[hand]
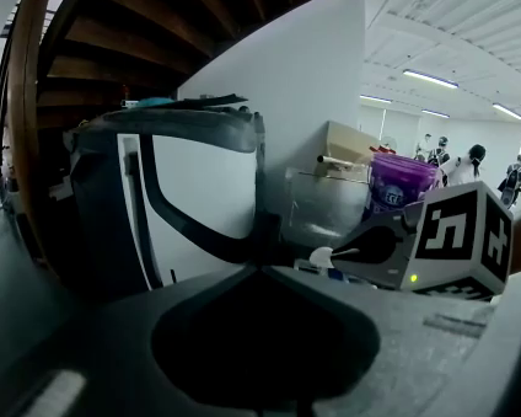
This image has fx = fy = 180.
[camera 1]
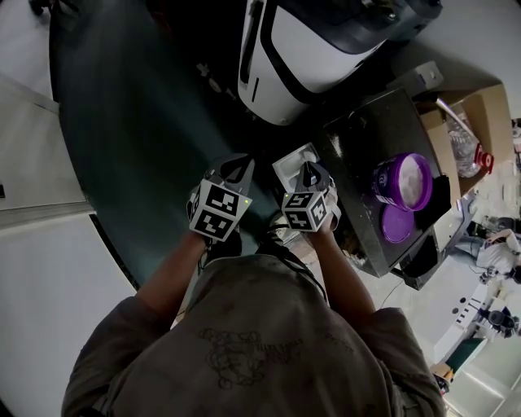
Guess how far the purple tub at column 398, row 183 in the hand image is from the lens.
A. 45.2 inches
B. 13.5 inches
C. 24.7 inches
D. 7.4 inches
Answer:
B
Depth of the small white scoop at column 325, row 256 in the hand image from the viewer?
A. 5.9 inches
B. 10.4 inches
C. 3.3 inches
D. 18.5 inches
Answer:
B
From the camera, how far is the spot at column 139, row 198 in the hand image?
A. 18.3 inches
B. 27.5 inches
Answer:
A
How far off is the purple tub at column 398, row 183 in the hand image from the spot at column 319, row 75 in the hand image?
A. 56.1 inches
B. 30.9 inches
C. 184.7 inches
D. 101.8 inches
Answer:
A
